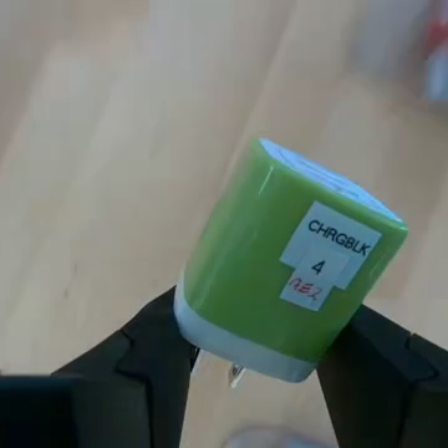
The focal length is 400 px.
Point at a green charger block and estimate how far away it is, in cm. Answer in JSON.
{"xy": [301, 242], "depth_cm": 7.0}
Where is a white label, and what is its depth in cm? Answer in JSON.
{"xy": [306, 288], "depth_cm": 7.3}
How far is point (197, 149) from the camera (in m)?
0.26
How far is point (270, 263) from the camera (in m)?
0.07
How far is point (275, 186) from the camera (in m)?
0.07
